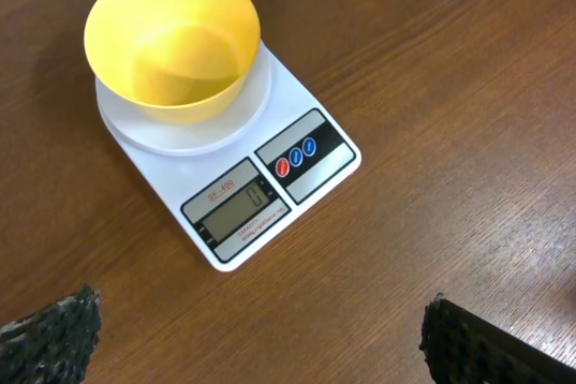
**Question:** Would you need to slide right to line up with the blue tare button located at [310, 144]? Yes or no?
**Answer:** yes

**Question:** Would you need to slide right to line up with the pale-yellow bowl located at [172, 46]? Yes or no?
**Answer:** no

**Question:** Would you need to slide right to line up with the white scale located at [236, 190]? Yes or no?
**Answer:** no

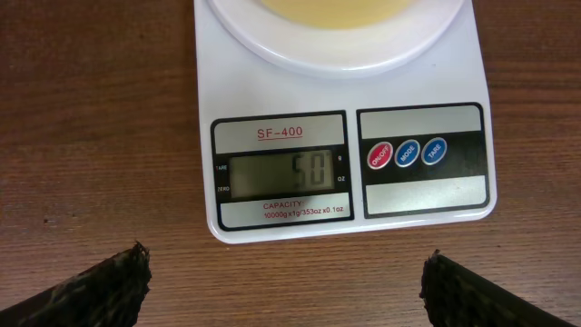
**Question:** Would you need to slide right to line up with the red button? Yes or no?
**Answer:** yes

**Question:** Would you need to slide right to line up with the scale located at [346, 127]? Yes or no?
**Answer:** yes

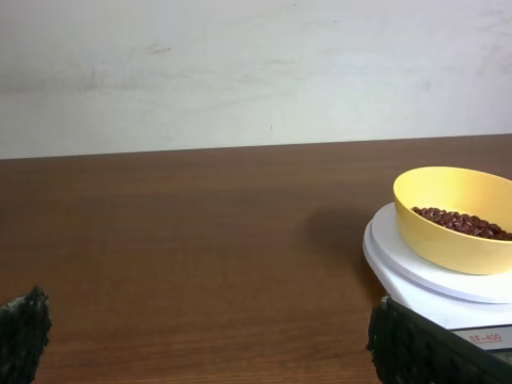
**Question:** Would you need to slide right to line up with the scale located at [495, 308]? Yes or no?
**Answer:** yes

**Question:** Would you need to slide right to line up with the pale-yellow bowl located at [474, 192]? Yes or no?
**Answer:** yes

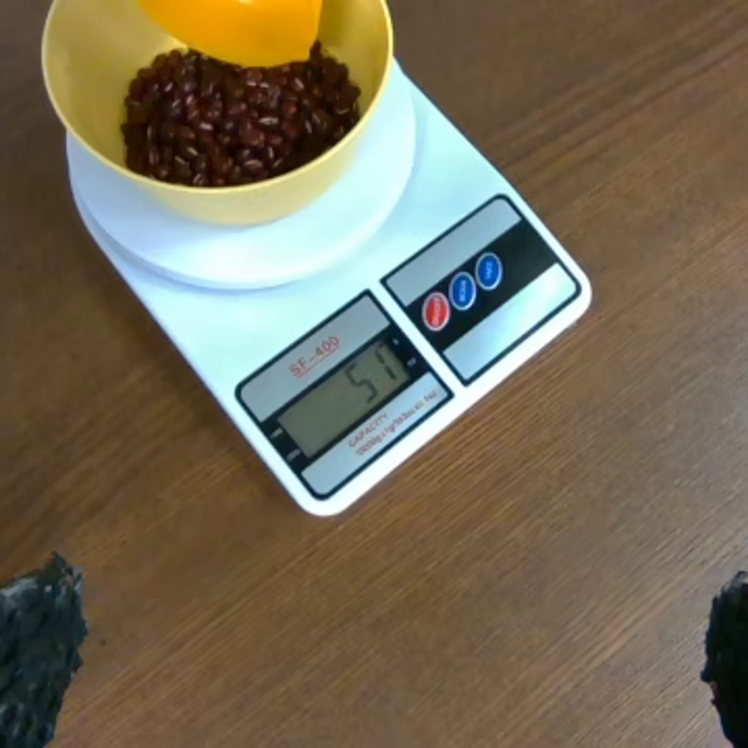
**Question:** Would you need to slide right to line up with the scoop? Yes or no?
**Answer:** no

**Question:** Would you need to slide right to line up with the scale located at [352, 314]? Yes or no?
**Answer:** no

